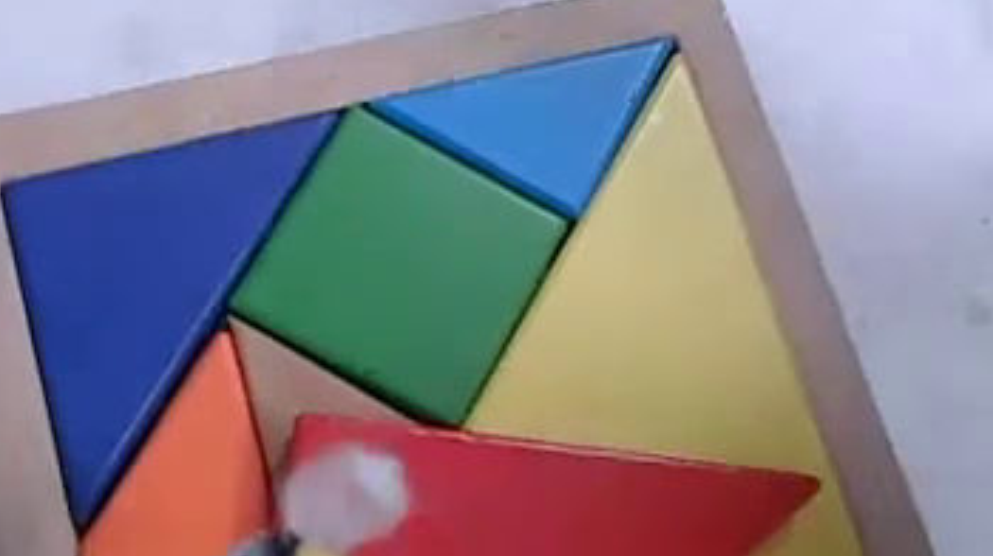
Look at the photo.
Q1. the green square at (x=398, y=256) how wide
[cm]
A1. ~3.6 centimeters

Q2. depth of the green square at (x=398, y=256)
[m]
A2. ~0.180 meters

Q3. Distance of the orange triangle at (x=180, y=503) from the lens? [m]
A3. ~0.169 meters

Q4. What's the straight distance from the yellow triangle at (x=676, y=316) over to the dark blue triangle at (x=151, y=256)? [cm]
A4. ~7.5 centimeters

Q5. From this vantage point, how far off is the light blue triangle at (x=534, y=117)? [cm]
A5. ~18.9 centimeters

